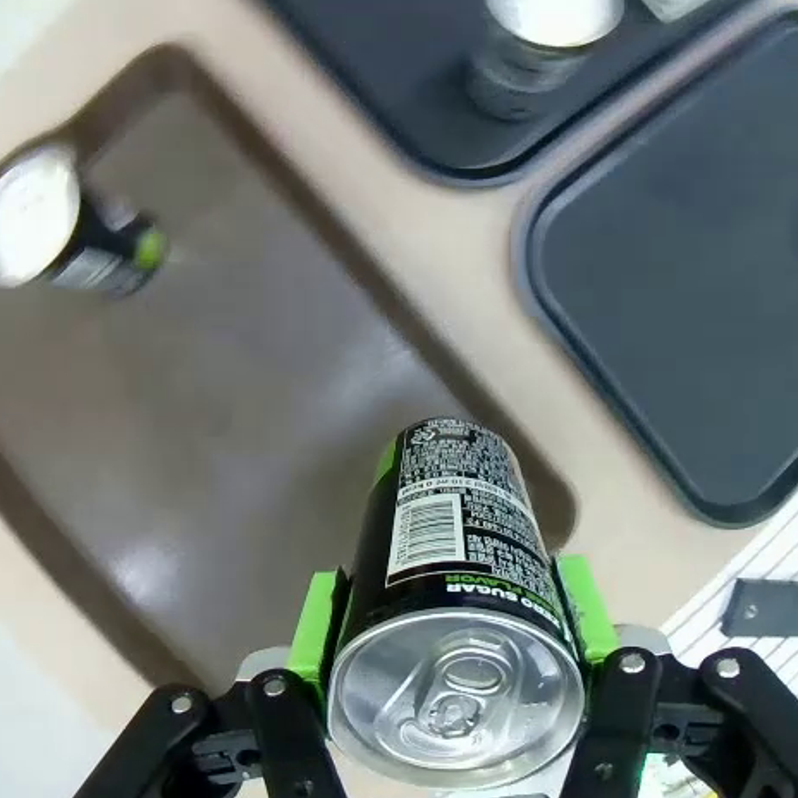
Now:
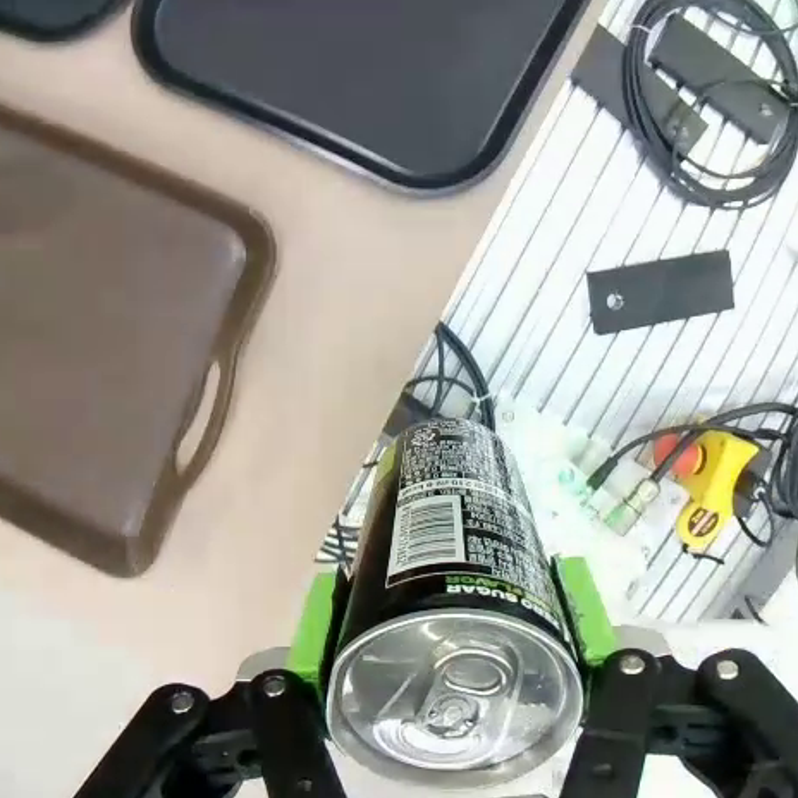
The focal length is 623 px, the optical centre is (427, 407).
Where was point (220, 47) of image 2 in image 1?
[594, 289]
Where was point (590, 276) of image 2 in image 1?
[739, 581]
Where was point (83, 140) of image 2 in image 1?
[412, 311]
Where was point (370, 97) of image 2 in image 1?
[701, 408]
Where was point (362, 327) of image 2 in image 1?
hidden
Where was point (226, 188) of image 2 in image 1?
[539, 439]
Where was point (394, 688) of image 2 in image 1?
moved
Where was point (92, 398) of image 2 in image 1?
[292, 578]
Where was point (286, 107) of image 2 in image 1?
[629, 385]
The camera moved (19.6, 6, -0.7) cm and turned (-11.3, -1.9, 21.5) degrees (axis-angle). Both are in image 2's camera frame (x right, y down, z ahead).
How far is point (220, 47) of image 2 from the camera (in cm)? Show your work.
Match in image 1: (594, 289)
Lens distortion: too large to triangulate
Depth: about 33.4 cm
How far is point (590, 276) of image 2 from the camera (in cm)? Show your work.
Match in image 1: (739, 581)
Lens distortion: too large to triangulate
Depth: about 55.4 cm
